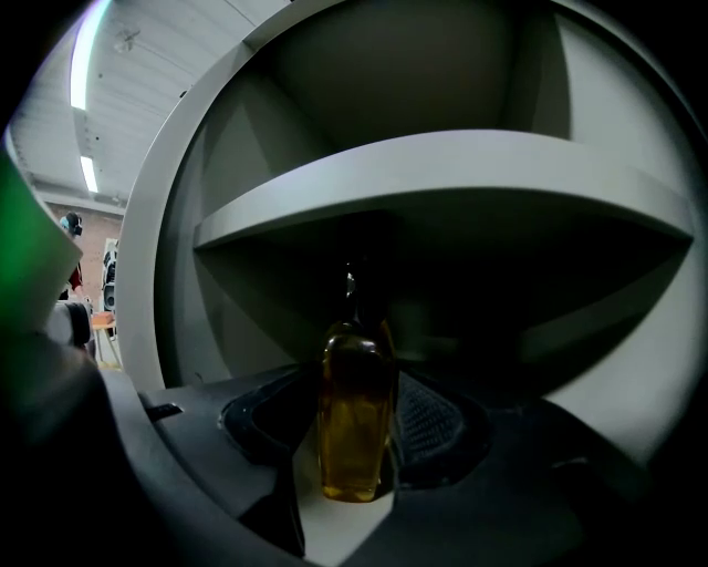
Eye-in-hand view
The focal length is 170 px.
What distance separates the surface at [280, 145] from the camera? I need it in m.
Around 0.172 m
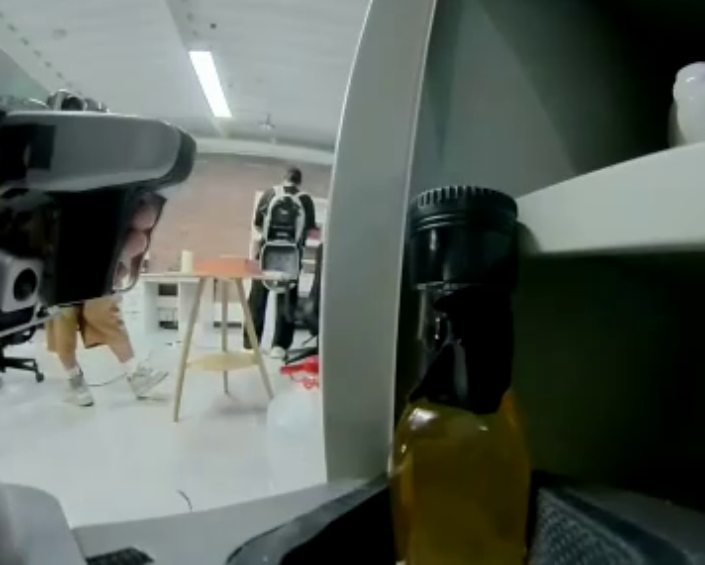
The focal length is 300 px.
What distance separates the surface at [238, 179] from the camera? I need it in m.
Around 4.601 m
